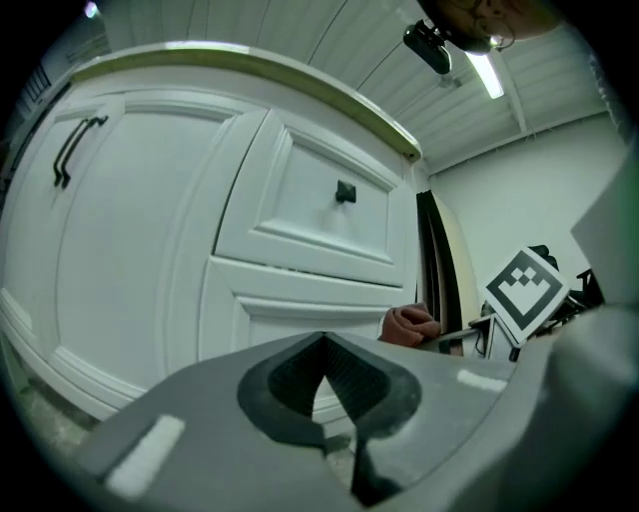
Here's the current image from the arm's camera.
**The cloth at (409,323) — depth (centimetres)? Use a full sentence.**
The cloth at (409,323) appears at a camera distance of 13.7 cm.

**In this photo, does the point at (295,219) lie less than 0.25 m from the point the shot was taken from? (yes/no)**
yes

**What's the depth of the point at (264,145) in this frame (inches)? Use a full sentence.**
Seen from the camera, the point at (264,145) lies at a depth of 6.5 in.

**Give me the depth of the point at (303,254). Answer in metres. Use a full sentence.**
Along the camera's viewing axis, the point at (303,254) is 0.177 m out.

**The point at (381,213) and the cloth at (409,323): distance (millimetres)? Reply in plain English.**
Straight-line distance, the point at (381,213) to the cloth at (409,323): 187 mm.

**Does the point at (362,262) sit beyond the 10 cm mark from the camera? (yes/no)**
yes

